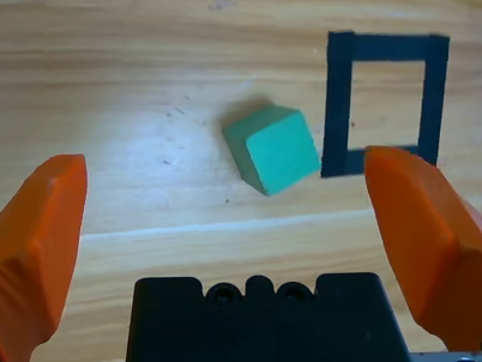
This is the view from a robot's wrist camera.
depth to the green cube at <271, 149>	280 mm
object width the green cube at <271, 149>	51 mm
